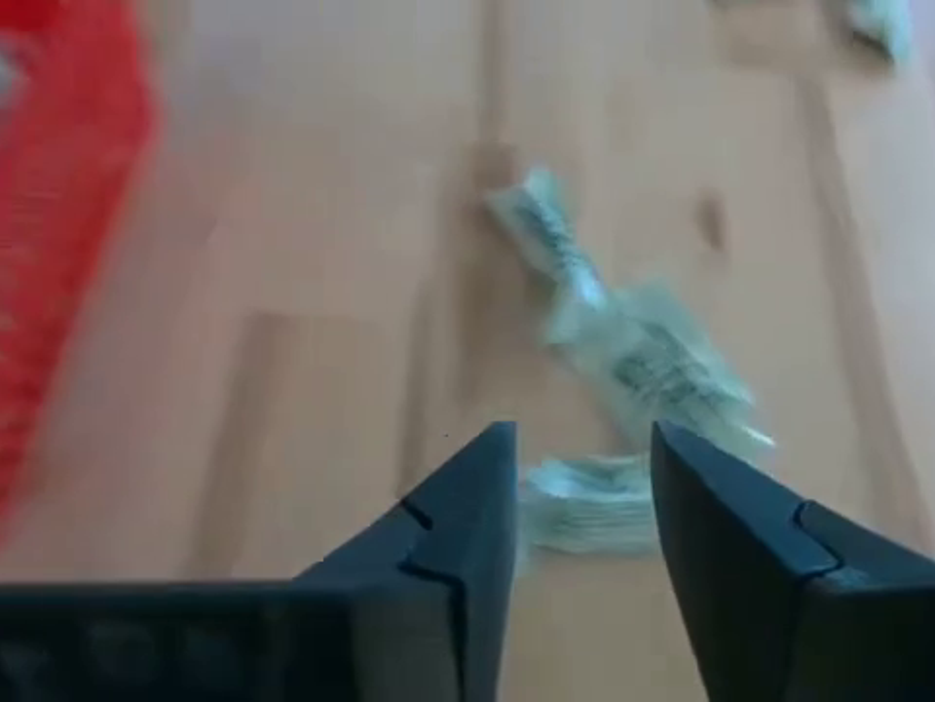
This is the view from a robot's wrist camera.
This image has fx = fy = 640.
Query: State the gripper-frame displacement from the fingertips to the red basket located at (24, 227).
Result: 11.0 cm left, 3.5 cm up, 2.6 cm forward
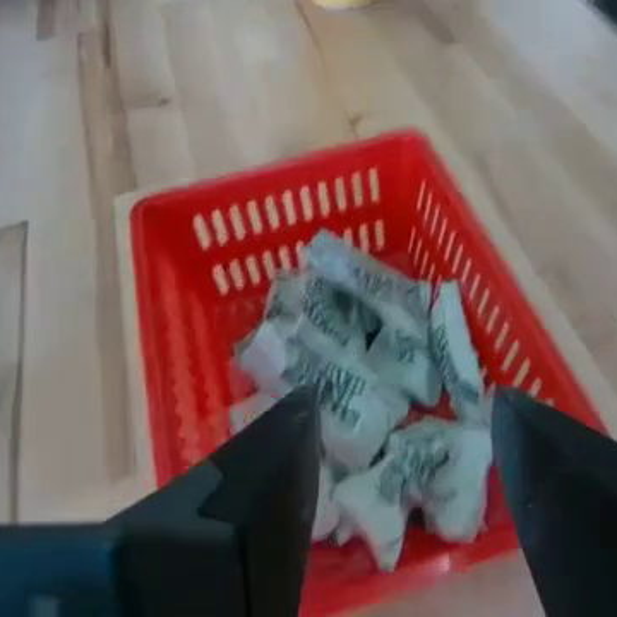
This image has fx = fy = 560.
Query: State the gripper-frame displacement from the fingertips to the red tray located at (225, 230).
Result: 6.3 cm left, 1.2 cm up, 12.0 cm forward
